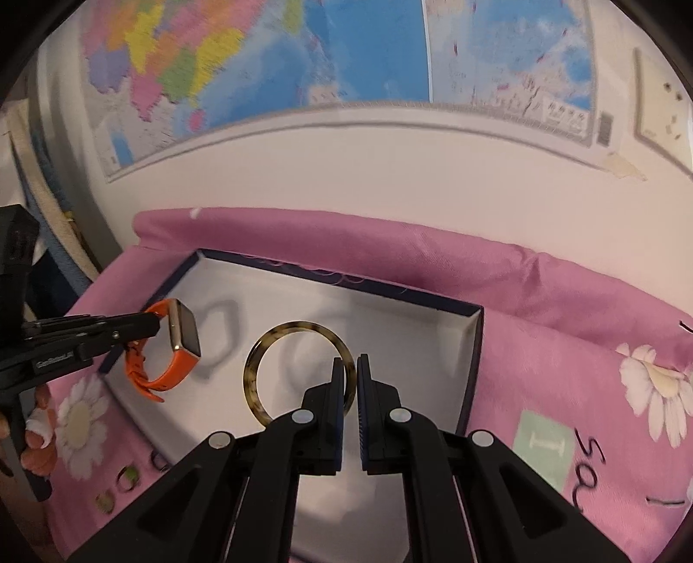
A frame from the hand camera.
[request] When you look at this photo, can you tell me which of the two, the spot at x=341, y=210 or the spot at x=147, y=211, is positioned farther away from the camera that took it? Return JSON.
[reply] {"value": "spot at x=147, y=211"}
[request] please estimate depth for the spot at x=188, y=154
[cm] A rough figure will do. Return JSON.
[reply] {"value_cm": 28}
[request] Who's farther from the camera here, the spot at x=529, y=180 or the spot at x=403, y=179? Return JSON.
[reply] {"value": "spot at x=403, y=179"}
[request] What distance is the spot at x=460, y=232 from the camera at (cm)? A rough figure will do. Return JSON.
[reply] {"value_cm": 22}
